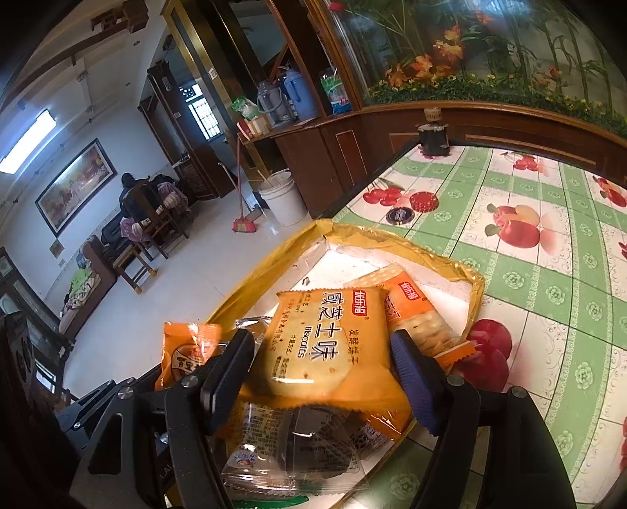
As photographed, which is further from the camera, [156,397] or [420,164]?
[420,164]

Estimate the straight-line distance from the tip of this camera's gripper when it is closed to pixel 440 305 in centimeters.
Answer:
11.6

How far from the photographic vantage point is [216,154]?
344.5 centimetres

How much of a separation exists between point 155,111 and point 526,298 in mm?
5303

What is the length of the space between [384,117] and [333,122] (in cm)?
28.6

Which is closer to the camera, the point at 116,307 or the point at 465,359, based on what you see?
the point at 465,359

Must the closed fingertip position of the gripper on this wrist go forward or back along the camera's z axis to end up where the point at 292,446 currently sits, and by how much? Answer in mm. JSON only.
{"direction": "back", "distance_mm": 40}

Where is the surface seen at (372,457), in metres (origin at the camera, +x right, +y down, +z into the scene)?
(0.034, 0.123, 0.120)

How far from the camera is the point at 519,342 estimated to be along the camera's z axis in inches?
5.34

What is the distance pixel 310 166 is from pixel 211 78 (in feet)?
4.078

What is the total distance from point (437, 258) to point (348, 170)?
1309 mm

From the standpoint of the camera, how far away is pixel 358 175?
1367mm

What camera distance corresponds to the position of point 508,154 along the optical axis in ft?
1.018

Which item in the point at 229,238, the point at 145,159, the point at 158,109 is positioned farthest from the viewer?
the point at 145,159

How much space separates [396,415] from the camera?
0.121 m

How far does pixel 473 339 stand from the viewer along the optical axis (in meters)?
0.157

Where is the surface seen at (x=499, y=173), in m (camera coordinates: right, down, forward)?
(0.288, -0.156, 0.287)

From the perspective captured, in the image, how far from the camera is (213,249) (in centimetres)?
222.2

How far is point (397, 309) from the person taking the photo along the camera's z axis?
0.508 ft

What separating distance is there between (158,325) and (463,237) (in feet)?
7.026

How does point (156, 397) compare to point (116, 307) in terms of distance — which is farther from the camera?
point (116, 307)

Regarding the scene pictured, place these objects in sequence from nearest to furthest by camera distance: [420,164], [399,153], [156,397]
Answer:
[156,397] < [420,164] < [399,153]

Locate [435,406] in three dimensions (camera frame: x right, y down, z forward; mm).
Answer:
(37, 44, 62)

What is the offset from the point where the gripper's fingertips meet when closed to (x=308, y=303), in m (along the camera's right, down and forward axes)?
(-0.008, -0.017, 0.009)

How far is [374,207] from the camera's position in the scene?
0.322 m

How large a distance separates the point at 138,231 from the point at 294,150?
224.4 cm

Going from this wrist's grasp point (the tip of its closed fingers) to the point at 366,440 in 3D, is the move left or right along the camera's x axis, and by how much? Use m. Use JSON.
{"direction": "right", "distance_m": 0.029}
